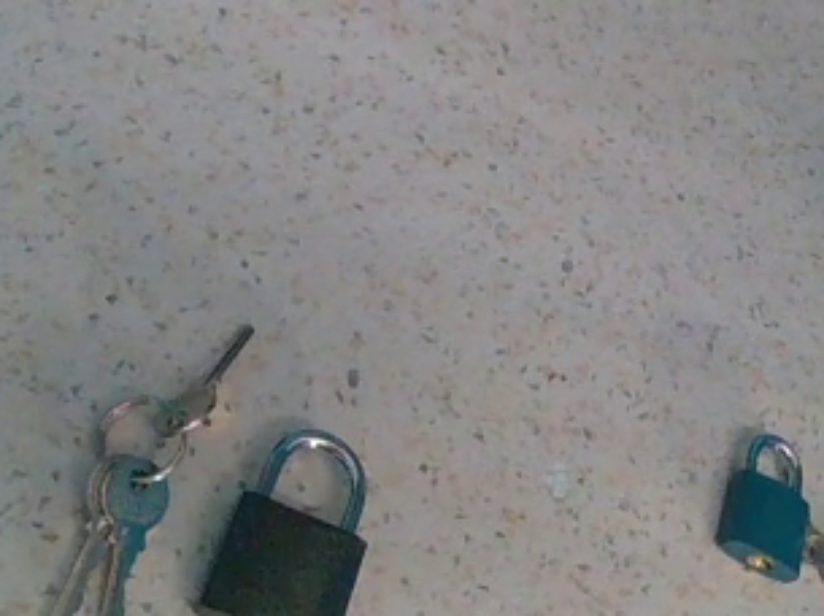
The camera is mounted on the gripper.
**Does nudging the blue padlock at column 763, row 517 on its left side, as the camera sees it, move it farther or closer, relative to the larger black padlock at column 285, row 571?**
farther

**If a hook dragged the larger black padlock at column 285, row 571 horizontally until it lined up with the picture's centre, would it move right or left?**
right

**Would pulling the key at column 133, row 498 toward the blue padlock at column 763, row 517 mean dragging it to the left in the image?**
no

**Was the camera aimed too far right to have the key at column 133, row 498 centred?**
yes

